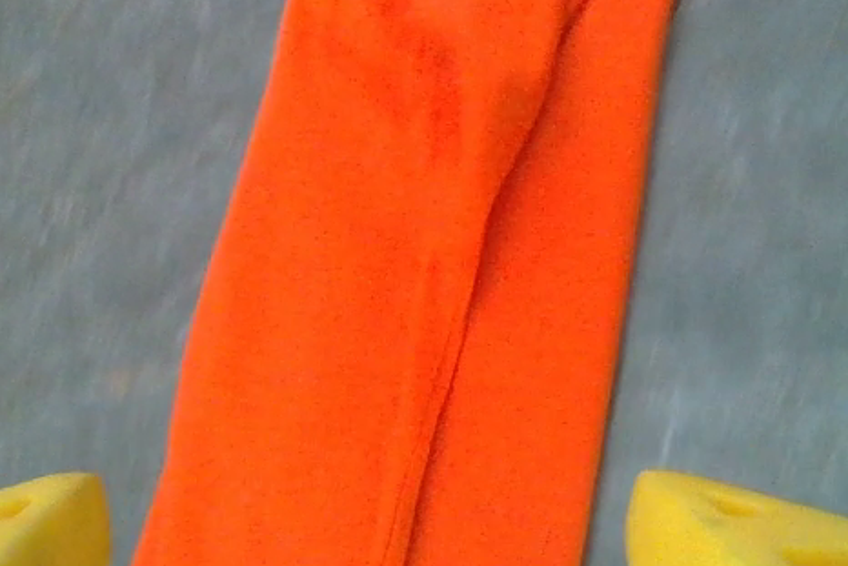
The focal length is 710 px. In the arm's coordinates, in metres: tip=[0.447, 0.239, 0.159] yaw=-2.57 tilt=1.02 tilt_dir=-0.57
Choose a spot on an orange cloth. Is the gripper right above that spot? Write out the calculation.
Orange cloth: at (370, 508)
Going straight down, the gripper lands at: (641, 534)
Gap right in the image ≈ -0.083 m
Gap up in the image ≈ 0.009 m
Image right, in the arm's axes = (cos(yaw), sin(yaw)) = (cos(-2.57), sin(-2.57)) = (-0.841, -0.541)
Image up, in the arm's axes = (-sin(yaw), cos(yaw)) = (0.541, -0.841)
Move = gap right × image right + gap up × image up = -0.083 × (-0.841, -0.541) + 0.009 × (0.541, -0.841) = (0.075, 0.037) m
Target = tip + move = (0.447, 0.239) + (0.075, 0.037) = (0.522, 0.276) m
Length of the move = √(0.075² + 0.037²) = 0.084 m
Lined up (within 0.02 m)? 0.084 ≥ 0.02, so no
